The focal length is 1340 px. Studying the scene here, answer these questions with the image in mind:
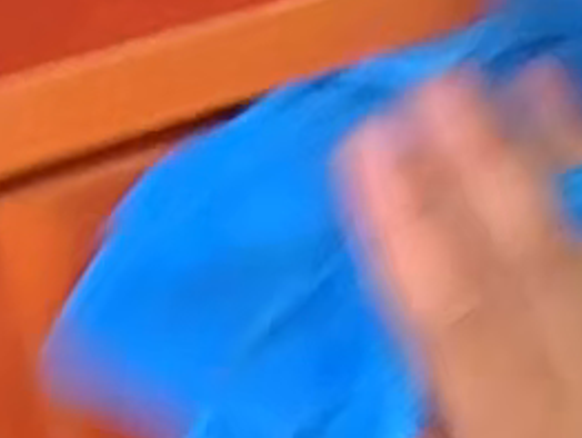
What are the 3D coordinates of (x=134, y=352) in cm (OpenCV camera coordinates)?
(-3.1, 2.6, 26.5)

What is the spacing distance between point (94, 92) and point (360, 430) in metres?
0.089

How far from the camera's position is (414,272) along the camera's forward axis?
279 millimetres

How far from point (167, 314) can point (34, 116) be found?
0.164 feet

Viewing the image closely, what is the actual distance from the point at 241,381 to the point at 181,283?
2.3 cm

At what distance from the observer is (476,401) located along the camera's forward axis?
0.284 m

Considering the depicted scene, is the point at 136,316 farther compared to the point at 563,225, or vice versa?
the point at 563,225

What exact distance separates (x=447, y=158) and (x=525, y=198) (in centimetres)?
2.1

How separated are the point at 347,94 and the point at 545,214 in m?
0.054

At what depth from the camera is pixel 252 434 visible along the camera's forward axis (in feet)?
0.896

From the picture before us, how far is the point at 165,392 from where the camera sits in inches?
10.51

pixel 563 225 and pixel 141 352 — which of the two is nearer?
pixel 141 352

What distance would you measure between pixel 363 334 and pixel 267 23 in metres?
0.067

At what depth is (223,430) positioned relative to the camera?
0.892 feet

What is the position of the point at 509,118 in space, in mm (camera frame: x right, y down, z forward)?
(47, -21, 289)

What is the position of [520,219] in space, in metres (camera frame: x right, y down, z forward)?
(0.050, 0.000, 0.289)

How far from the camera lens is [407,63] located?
0.273 metres

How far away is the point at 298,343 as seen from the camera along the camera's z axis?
273 millimetres

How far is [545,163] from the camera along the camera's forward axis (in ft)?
0.959

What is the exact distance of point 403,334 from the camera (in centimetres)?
27.7
